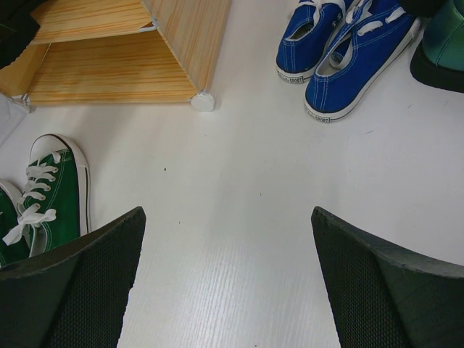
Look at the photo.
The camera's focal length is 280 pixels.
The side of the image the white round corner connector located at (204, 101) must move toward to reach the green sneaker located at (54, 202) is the left.
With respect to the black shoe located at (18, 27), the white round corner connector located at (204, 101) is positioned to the right in the frame.
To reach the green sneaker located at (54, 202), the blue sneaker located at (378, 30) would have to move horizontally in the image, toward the left.
